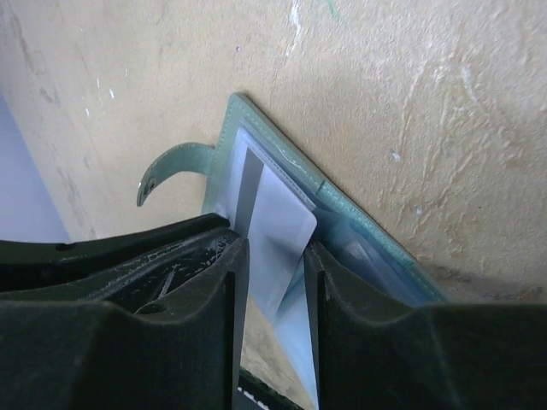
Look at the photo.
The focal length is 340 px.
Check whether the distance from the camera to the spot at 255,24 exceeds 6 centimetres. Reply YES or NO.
YES

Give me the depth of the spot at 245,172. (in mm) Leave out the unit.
161

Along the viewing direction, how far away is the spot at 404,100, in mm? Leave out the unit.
100

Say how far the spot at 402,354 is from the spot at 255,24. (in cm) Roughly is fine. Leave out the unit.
13

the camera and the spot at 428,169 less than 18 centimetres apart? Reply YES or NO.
YES

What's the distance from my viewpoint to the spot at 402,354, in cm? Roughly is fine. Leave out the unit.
4

